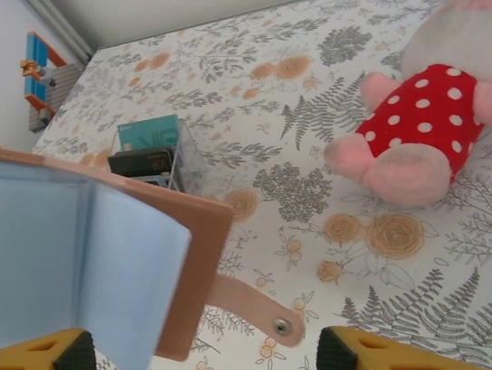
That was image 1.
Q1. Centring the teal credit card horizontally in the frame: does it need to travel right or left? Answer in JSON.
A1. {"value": "right"}

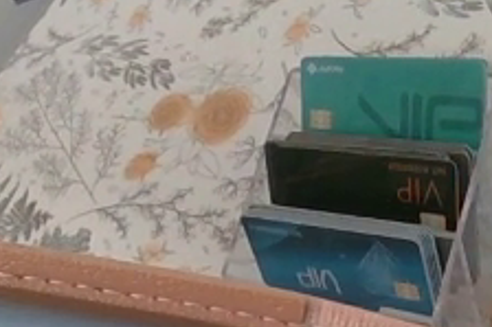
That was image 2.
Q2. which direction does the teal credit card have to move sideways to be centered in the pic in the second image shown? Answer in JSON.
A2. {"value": "left"}

